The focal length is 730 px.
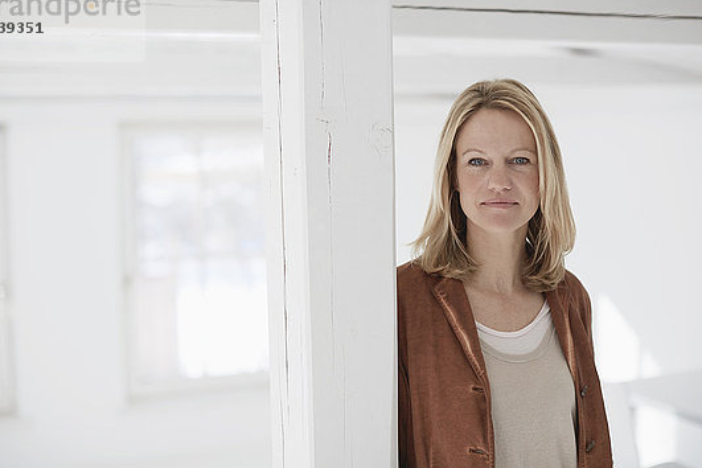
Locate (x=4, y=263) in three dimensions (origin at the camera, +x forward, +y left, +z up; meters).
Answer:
(4.04, 1.94, -0.17)

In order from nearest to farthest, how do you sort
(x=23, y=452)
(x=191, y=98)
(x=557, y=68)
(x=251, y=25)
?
1. (x=251, y=25)
2. (x=557, y=68)
3. (x=191, y=98)
4. (x=23, y=452)

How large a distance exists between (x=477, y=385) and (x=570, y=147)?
123 inches

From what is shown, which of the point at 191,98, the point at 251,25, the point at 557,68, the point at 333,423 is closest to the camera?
the point at 333,423

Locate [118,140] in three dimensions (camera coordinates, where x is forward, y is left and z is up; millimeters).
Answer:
(4191, 1351, 541)

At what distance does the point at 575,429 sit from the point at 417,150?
3445 millimetres

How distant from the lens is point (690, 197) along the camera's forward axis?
3.42 meters

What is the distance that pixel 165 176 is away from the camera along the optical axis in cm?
442

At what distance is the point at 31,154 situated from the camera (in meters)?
4.05

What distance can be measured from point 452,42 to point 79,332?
10.8 ft

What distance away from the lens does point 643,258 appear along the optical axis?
3726mm

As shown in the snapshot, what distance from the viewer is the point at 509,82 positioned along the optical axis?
1057mm

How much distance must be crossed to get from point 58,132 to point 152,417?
175 centimetres

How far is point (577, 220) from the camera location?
391 centimetres

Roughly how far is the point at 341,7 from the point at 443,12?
0.86 meters

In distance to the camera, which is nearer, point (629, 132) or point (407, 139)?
point (629, 132)

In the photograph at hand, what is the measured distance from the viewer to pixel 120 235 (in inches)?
166

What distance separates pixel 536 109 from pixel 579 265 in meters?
3.17

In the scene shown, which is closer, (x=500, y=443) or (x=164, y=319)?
(x=500, y=443)

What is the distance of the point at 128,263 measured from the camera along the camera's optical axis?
428 centimetres

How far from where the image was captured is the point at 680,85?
9.28ft

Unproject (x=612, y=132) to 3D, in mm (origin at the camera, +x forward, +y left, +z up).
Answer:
(3682, -1324, 512)

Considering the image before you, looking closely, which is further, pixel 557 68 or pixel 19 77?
pixel 557 68
